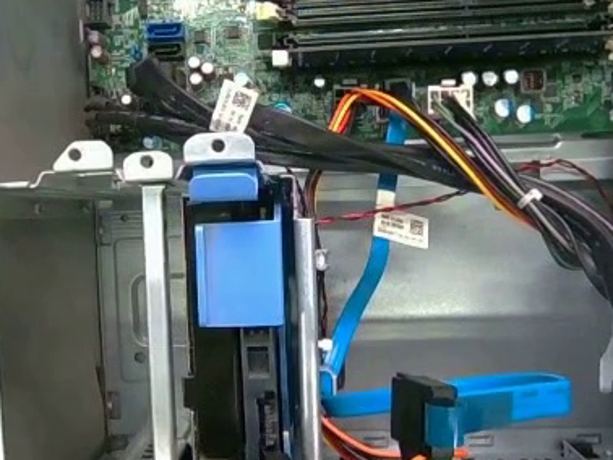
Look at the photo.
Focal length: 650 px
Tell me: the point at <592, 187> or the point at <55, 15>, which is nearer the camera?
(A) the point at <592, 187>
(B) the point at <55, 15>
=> (B) the point at <55, 15>
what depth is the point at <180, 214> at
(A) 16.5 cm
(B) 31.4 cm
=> (A) 16.5 cm
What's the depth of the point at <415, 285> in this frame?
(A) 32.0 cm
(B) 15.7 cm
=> (A) 32.0 cm
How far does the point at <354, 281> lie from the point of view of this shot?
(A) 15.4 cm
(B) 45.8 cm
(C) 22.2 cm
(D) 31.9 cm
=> (D) 31.9 cm
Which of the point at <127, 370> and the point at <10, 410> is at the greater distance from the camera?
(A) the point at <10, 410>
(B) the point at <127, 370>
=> (B) the point at <127, 370>
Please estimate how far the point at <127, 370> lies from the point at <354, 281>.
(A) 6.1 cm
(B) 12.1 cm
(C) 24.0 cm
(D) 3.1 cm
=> (B) 12.1 cm
